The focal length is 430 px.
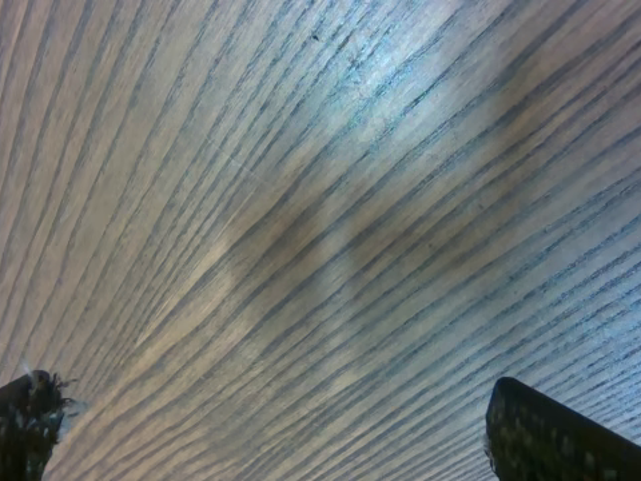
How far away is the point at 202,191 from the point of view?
15.0 centimetres

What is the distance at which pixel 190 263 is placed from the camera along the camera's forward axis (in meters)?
0.162

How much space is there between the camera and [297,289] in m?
0.152

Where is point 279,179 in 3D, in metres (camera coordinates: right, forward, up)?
(-0.013, 0.140, 0.020)

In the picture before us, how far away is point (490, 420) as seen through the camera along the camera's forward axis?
0.323ft

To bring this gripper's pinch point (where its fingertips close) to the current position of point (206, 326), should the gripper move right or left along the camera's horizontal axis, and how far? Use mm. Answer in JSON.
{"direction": "left", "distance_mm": 37}

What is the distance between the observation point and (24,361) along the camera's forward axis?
0.212 m

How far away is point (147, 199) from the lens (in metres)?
0.157

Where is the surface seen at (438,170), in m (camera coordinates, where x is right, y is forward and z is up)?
(0.033, 0.126, 0.020)

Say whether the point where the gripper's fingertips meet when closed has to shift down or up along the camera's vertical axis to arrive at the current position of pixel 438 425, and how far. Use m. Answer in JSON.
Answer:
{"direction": "down", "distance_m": 0.030}

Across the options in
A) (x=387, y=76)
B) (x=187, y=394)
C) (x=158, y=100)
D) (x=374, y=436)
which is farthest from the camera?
(x=187, y=394)

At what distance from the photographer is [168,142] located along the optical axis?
0.481 ft

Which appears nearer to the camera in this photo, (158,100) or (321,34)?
(321,34)

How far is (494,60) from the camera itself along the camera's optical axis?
0.374 ft

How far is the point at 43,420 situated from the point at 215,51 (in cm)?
11.0

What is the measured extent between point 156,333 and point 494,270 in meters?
0.132

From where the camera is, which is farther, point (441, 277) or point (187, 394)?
point (187, 394)

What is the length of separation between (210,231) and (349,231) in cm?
5.1

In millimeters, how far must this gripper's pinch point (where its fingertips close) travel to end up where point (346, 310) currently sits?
59

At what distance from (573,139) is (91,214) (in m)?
0.166

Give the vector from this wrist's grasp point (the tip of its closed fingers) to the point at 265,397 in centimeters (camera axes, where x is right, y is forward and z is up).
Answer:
(-1.3, 7.9, -2.9)

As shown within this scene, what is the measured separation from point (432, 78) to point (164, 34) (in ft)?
0.276

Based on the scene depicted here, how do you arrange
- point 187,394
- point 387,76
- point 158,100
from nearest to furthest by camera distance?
point 387,76 < point 158,100 < point 187,394

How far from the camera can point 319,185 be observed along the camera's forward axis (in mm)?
137

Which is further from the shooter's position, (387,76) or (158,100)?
(158,100)

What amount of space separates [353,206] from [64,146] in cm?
11.5

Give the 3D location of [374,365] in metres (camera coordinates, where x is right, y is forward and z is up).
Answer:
(0.019, 0.154, -0.044)
